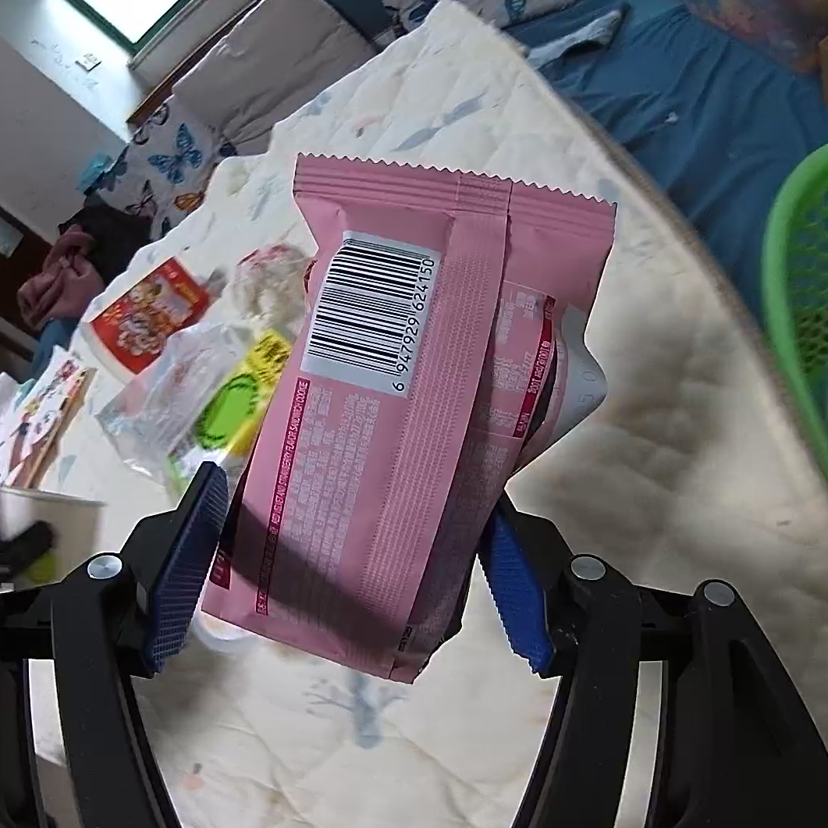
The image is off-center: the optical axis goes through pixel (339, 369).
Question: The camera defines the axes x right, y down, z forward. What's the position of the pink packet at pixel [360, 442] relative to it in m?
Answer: (0.003, 0.019, 0.099)

